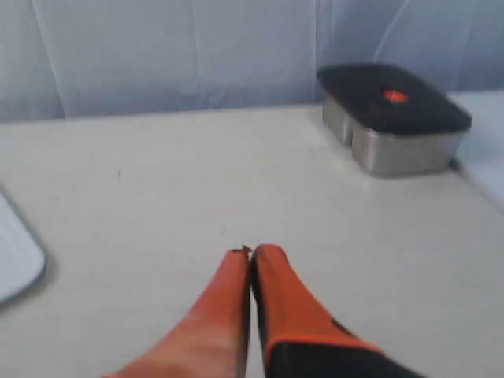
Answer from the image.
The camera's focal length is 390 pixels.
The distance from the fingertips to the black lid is 42.2 centimetres.
